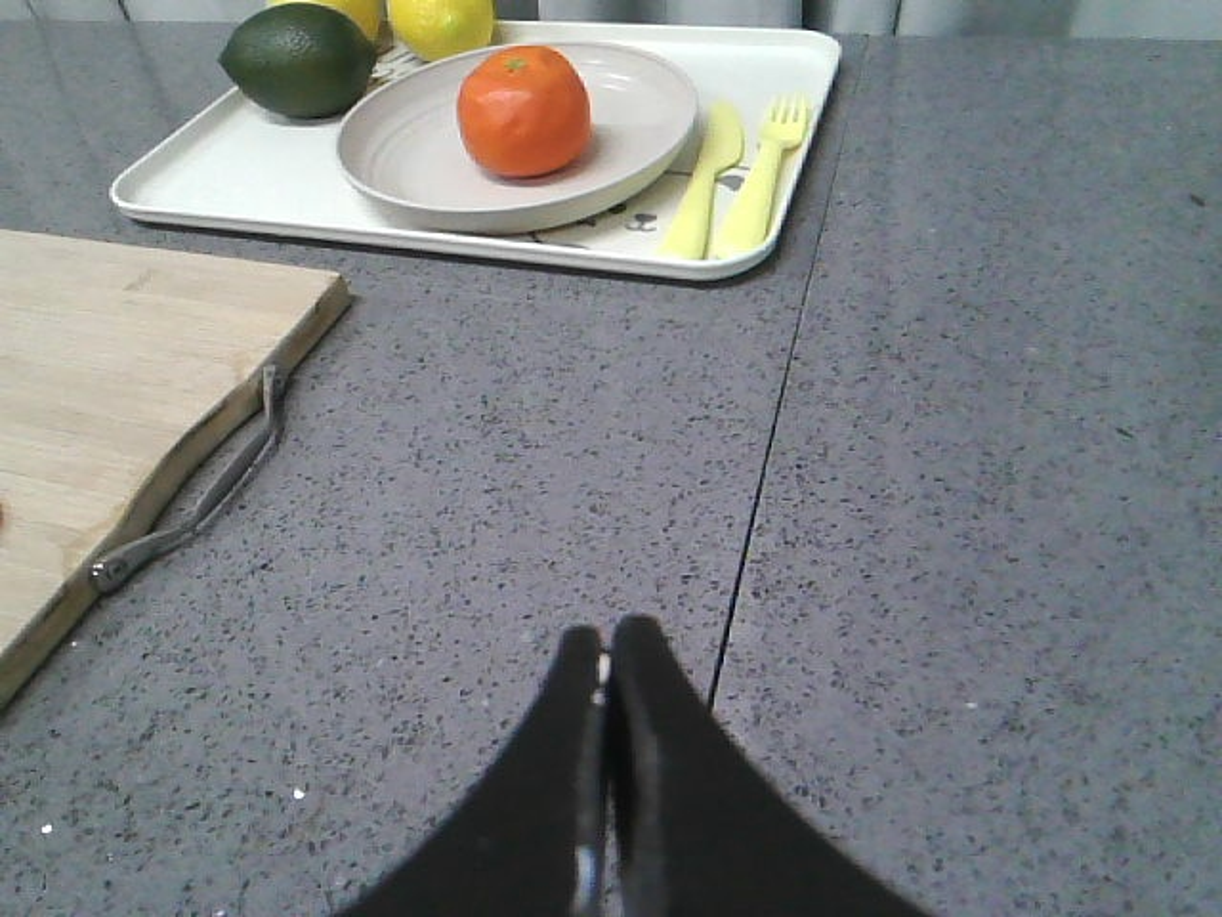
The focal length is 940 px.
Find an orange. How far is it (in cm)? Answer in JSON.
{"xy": [524, 104], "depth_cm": 47.8}
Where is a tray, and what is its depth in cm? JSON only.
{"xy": [243, 170], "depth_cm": 55.9}
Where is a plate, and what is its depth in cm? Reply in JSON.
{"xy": [401, 151], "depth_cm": 55.6}
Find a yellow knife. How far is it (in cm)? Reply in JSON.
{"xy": [684, 239], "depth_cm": 45.7}
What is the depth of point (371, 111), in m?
0.552
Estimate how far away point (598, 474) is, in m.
0.358
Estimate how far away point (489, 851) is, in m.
0.069
